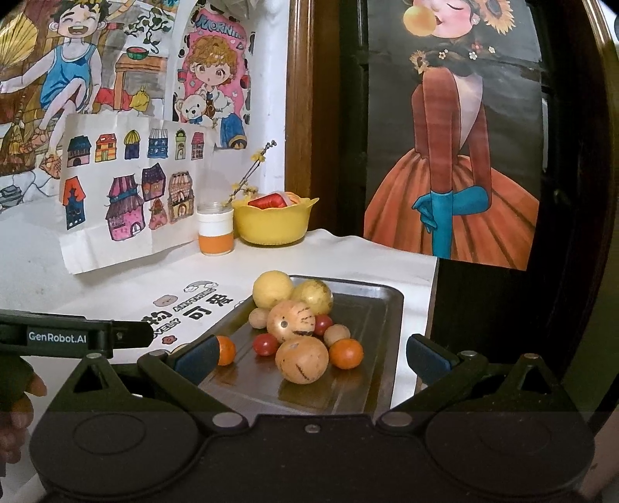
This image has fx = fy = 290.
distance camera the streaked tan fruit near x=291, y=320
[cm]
The depth is 29.1 centimeters.
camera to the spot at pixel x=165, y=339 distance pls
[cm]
About 29.9 centimeters.
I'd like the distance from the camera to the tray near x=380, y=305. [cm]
Somewhere near 39.1 centimeters.
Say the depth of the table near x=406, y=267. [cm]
55.1 centimeters.
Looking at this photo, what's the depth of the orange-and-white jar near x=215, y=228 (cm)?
Somewhere near 57.0 centimeters.
